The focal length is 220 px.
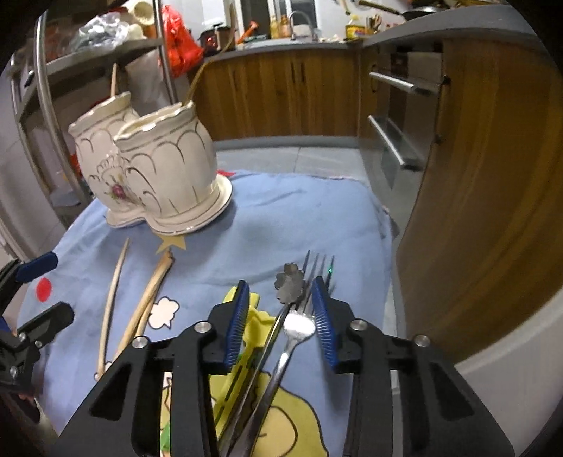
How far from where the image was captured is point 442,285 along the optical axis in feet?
1.071

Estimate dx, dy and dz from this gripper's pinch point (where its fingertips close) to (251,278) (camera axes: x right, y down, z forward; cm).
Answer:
(-2.5, -0.1, 3.3)

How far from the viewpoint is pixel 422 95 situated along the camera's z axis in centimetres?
34.2

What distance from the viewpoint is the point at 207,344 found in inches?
2.79

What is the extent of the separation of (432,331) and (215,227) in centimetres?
44.5

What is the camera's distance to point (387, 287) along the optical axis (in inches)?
6.52

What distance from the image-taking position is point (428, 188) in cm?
40.9

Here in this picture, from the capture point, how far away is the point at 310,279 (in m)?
0.156

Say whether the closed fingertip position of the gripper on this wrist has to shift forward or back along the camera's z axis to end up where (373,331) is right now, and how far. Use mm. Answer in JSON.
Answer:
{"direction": "back", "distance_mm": 57}

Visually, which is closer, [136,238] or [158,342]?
[158,342]

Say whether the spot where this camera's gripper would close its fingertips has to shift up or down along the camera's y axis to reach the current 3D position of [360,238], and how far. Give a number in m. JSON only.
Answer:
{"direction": "up", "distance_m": 0.031}

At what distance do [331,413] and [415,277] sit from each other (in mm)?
486

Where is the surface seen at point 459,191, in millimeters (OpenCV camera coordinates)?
(310, -71, 282)

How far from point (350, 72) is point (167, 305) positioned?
1.484 metres

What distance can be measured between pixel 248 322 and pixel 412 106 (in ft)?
2.063

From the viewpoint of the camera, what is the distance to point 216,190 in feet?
0.661

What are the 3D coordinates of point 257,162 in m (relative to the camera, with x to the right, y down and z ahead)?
(-0.165, -0.468, 1.407)

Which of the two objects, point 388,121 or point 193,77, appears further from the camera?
point 193,77

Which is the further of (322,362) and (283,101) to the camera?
(283,101)

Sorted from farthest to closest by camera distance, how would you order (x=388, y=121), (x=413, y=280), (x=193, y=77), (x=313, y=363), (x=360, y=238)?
(x=193, y=77)
(x=388, y=121)
(x=413, y=280)
(x=360, y=238)
(x=313, y=363)

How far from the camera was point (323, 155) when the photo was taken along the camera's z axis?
1.401 m

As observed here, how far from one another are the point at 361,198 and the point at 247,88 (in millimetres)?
1419

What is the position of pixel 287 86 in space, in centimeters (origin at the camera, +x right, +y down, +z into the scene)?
(3.3, -95.5, 119.2)

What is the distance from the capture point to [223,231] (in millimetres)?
203

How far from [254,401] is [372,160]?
113.7cm

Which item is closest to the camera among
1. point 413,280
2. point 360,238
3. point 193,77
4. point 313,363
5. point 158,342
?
point 158,342

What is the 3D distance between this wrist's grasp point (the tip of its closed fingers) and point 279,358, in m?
0.042
